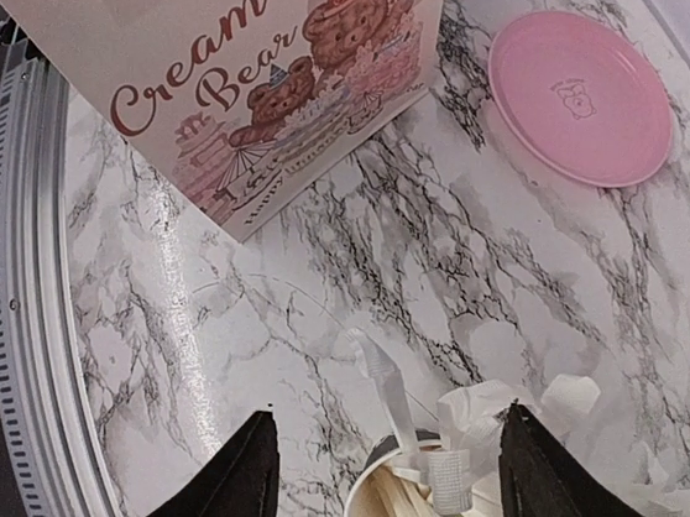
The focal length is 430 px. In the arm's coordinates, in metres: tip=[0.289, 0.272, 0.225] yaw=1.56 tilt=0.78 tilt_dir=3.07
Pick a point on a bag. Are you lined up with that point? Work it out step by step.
Bag: at (245, 50)
Going straight down, the gripper lands at: (370, 381)
Error right in the picture ~ -0.061 m
Error up in the picture ~ 0.146 m
Picture right, in the arm's axes = (cos(yaw), sin(yaw)) = (cos(1.56), sin(1.56)) = (0.011, 1.000)
Picture up, in the arm's axes = (-sin(yaw), cos(yaw)) = (-1.000, 0.011)
Move = error right * picture right + error up * picture up = -0.061 * (0.011, 1.000) + 0.146 * (-1.000, 0.011) = (-0.147, -0.059) m
Target = tip + move = (0.289, 0.272) + (-0.147, -0.059) = (0.142, 0.213) m
Length of the move = sqrt((-0.147)**2 + (-0.059)**2) = 0.158 m
Lined up (within 0.02 m)? 0.158 >= 0.02, so no
